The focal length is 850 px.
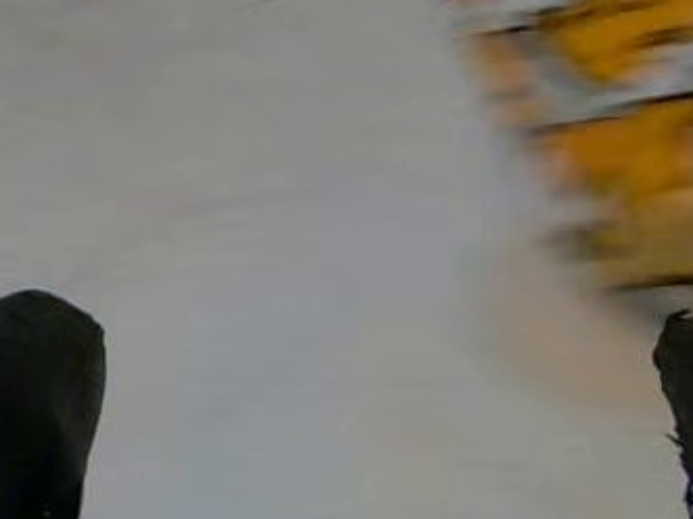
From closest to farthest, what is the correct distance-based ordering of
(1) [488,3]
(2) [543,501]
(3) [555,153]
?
(2) [543,501] → (3) [555,153] → (1) [488,3]

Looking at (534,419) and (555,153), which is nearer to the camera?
(534,419)

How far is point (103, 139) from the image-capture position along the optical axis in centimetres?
54.3

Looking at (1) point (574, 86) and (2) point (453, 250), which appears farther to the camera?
(1) point (574, 86)

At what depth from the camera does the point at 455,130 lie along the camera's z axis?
0.474 metres

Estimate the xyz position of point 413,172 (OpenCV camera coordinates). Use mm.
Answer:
(35, -46, 450)

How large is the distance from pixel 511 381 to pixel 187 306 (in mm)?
156

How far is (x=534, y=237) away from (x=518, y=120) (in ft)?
0.351

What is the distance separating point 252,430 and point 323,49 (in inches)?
13.49

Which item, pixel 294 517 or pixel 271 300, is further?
pixel 271 300

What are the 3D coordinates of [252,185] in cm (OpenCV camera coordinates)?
(-5.3, -4.1, 47.0)

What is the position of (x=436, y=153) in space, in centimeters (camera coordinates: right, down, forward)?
(4.9, -5.7, 46.0)

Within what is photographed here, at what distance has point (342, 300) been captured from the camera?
379 mm

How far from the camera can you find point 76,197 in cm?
48.9

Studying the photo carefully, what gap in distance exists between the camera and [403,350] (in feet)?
1.141

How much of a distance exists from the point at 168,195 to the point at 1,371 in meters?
0.405

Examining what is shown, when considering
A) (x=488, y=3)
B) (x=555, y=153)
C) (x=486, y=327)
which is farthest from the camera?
(x=488, y=3)

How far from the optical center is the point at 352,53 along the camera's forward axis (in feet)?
1.900

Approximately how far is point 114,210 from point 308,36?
0.223 metres

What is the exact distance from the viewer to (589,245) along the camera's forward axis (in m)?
0.371

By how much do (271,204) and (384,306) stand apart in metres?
0.110

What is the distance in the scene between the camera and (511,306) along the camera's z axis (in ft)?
1.170

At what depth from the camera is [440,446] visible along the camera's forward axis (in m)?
0.308
